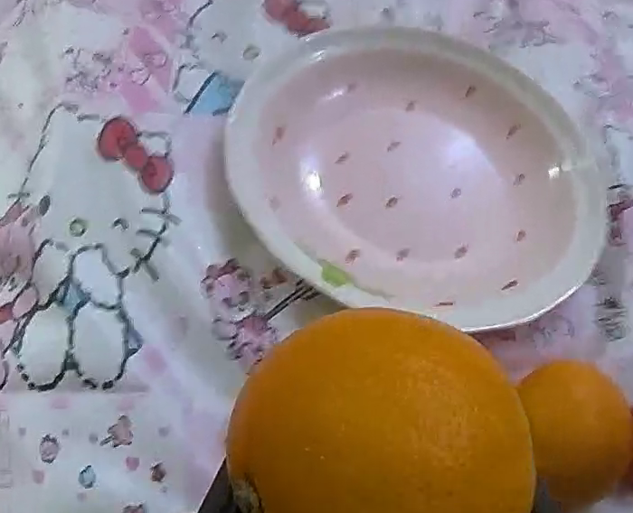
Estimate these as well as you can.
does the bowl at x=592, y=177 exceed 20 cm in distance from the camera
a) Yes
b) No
a
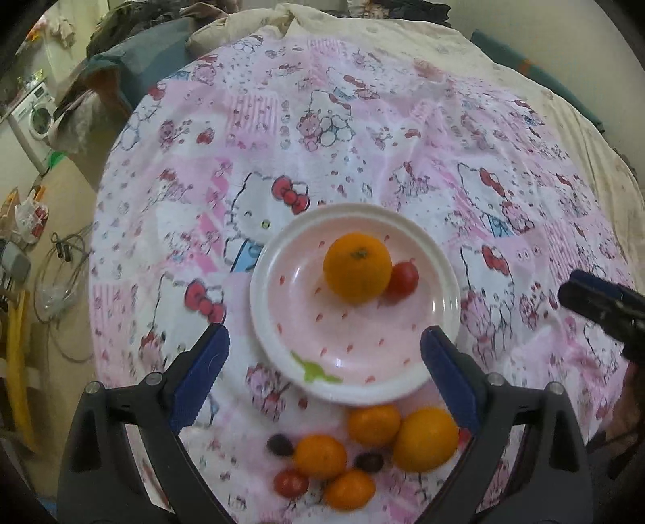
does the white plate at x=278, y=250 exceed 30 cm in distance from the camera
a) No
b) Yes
a
